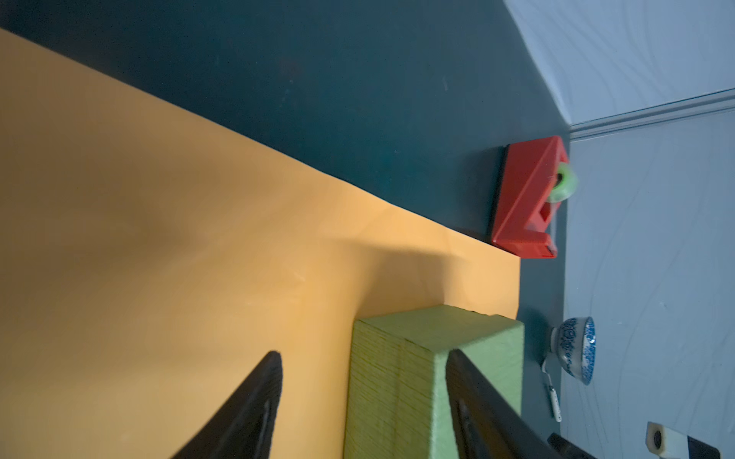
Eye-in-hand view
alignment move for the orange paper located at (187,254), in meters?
The offset is 0.085 m to the left and 0.018 m up.
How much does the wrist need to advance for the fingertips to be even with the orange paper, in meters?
Roughly 0.046 m ahead of the tips.
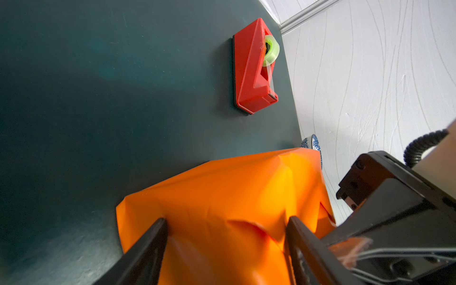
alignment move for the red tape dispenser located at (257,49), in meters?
The offset is 0.064 m to the right and 0.093 m up.
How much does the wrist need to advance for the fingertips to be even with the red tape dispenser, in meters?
Roughly 0.264 m ahead of the tips.
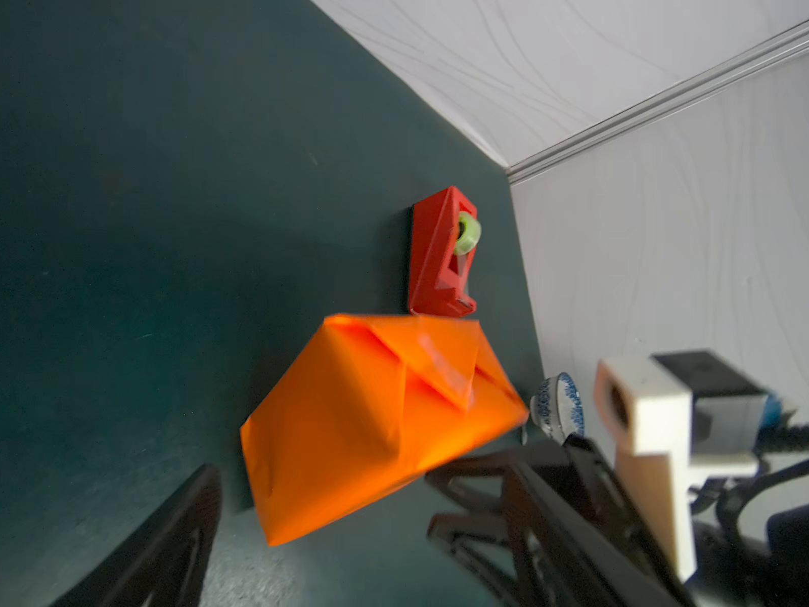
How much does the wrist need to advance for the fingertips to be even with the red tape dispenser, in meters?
Roughly 0.327 m ahead of the tips.
